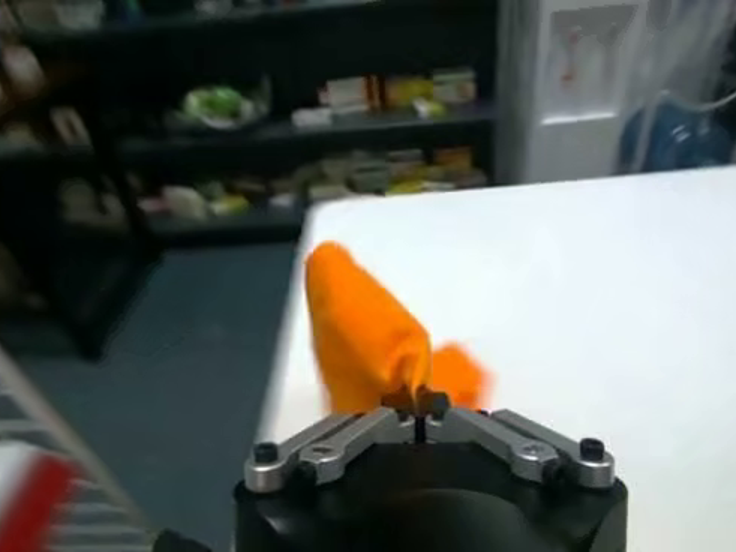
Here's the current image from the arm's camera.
In camera coordinates, point x=679, y=426 has a depth of 0.344 m.
The segment joining point x=300, y=99 and point x=189, y=242 has a length of 0.753 m.
Of point x=582, y=185 and point x=300, y=99, the one farther from the camera is point x=300, y=99.
